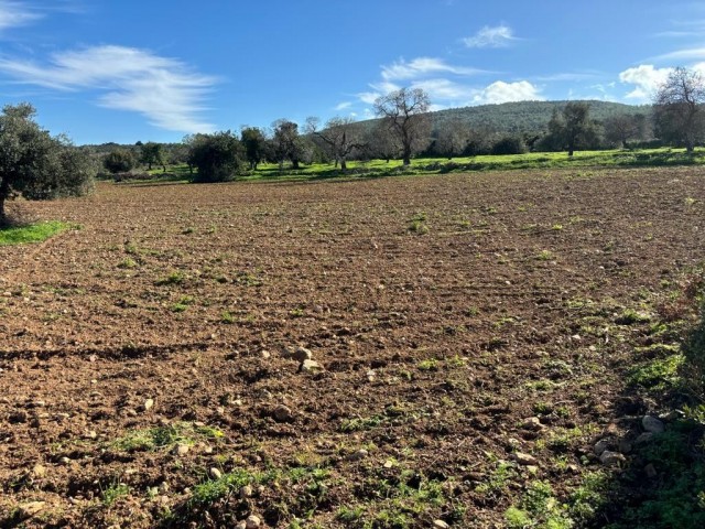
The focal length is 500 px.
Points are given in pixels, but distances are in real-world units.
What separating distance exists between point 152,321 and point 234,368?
2.94m

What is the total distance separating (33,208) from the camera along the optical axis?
27031 mm

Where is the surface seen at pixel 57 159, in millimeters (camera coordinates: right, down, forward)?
(-11450, -4088, 19469)

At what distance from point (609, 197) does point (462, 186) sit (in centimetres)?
1075

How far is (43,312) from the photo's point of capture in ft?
32.0

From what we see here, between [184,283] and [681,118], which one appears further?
[681,118]

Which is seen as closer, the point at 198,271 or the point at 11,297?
the point at 11,297

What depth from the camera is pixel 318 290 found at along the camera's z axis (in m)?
11.0

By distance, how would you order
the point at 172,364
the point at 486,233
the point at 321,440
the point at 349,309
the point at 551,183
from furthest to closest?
1. the point at 551,183
2. the point at 486,233
3. the point at 349,309
4. the point at 172,364
5. the point at 321,440

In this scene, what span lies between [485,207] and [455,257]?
364 inches

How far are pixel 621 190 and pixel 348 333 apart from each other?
68.2 feet

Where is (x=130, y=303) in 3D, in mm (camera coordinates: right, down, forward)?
(-4541, 800, 10250)

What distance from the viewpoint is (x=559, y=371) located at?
6.49m

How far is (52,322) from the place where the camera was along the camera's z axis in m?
9.23

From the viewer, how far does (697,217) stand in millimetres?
16047

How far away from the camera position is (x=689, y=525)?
3.60 metres

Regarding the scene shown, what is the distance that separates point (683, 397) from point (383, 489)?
11.2 ft

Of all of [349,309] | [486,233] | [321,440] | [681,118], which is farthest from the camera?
[681,118]

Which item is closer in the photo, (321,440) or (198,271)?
(321,440)

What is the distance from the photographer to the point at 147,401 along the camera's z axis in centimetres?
620

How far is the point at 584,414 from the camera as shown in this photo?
5430mm

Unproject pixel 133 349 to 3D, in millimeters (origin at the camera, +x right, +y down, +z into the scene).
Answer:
(-3461, 1351, 7930)

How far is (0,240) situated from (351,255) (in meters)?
12.3
